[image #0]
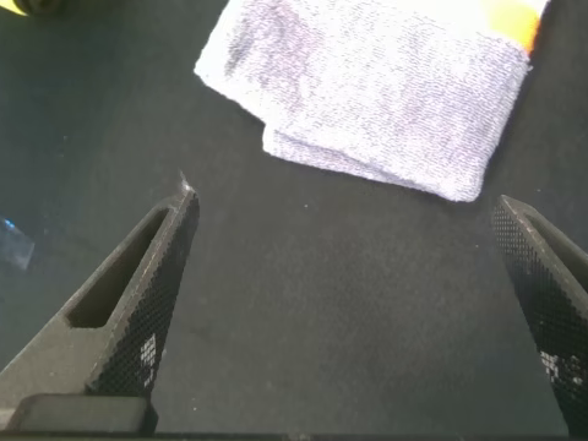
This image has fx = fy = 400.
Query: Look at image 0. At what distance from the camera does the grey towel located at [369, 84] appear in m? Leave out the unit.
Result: 0.220
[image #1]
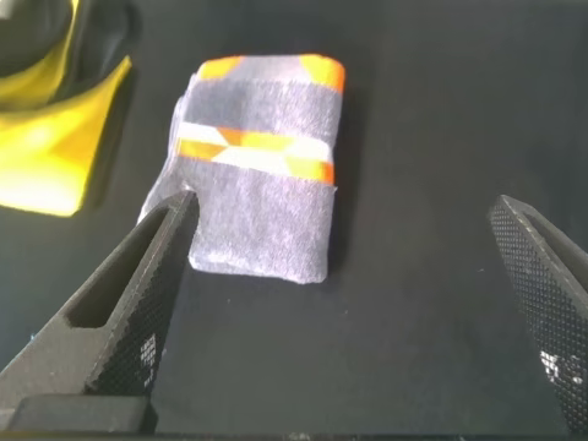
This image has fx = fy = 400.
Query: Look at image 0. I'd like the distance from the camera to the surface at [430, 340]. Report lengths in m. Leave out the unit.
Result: 0.269
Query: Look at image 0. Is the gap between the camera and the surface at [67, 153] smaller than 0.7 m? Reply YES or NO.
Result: YES.
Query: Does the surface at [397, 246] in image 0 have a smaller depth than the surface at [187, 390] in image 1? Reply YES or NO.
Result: YES.
